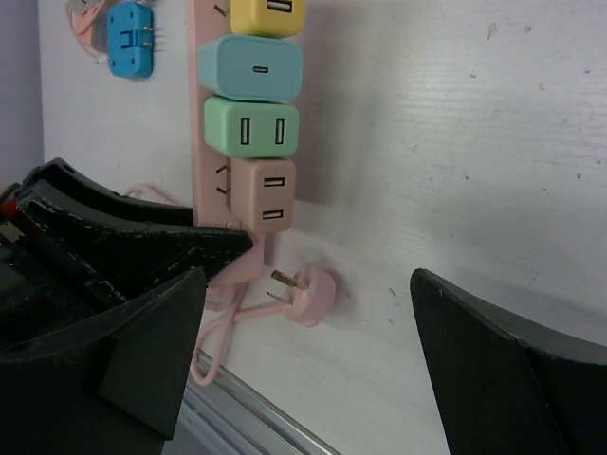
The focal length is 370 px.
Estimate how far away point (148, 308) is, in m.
0.100
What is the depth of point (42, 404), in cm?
6.0
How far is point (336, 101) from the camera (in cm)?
22.6
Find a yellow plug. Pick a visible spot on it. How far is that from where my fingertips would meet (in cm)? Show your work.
Where the fingertips would meet: pixel (307, 278), depth ~ 14.9 cm
Yellow plug: pixel (258, 18), depth ~ 15.9 cm
Ahead = object depth - fingertip depth = 15.9 - 14.9 = 1.0 cm
Right of the fingertips ~ -2.1 cm
Down from the fingertips ~ -11.0 cm
Total distance = sqrt(ahead**2 + right**2 + down**2) = sqrt(1.0**2 + (-2.1)**2 + (-11.0)**2) = 11.2 cm
